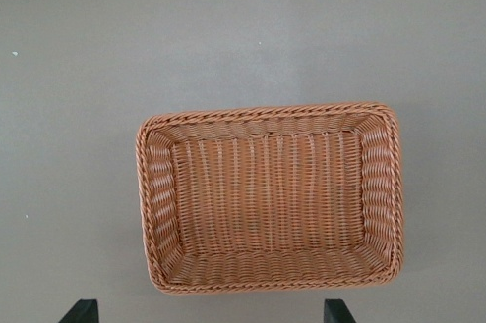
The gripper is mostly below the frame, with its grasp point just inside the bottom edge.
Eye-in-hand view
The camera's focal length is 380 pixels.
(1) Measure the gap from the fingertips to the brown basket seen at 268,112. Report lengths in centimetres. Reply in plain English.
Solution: Measured at the fingertips, my distance to the brown basket seen at 268,112 is 34.9 cm.
